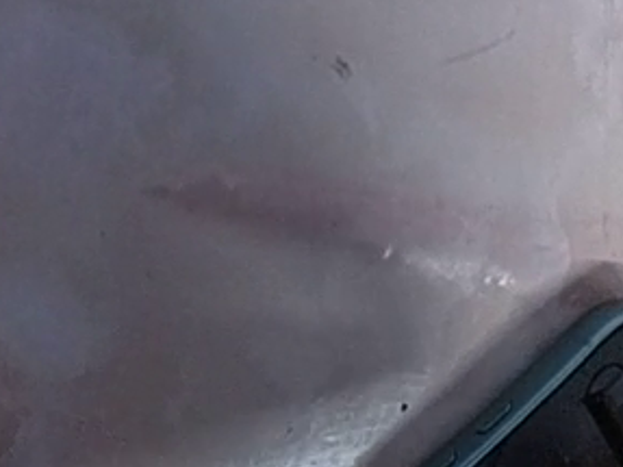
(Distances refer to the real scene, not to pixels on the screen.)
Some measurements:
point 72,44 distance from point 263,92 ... 1.0 inches.
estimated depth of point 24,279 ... 3.8 inches.
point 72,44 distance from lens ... 3.6 inches.
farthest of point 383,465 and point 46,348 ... Point 383,465.
